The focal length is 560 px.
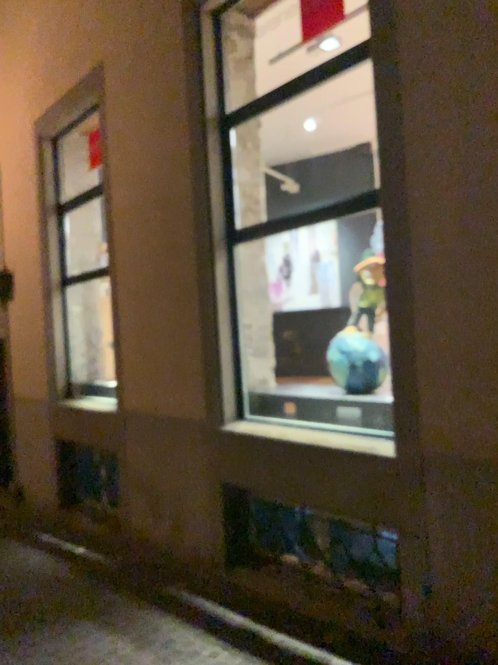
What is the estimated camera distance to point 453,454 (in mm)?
2660

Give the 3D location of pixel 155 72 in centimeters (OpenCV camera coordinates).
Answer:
(-75, -205, 458)

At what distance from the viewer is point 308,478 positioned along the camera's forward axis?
3373 mm

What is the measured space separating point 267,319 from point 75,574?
255cm

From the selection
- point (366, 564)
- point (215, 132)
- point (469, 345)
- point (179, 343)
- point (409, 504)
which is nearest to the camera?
point (469, 345)

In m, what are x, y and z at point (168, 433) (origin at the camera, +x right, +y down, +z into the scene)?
(-0.64, 0.88, 4.57)

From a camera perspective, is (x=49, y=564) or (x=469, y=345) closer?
(x=469, y=345)

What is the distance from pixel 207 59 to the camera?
4.15 m

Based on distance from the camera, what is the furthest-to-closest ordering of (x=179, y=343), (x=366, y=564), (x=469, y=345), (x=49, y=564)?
(x=49, y=564) → (x=179, y=343) → (x=366, y=564) → (x=469, y=345)

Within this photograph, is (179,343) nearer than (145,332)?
Yes

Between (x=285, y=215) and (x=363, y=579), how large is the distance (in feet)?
7.64

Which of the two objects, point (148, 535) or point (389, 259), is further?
point (148, 535)

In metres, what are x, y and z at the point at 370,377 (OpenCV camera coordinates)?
(0.79, 0.33, 3.61)

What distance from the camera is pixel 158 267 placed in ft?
15.1

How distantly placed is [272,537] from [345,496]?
126cm

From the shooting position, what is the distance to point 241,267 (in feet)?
14.4

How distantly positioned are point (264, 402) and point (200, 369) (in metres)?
0.55

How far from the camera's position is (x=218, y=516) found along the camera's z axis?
13.4ft

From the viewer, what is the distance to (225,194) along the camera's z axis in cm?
414

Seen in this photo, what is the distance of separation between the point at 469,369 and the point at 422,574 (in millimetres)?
1071

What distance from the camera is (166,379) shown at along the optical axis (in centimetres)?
457

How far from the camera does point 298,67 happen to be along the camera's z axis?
3.81 metres

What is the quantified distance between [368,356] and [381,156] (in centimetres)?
129
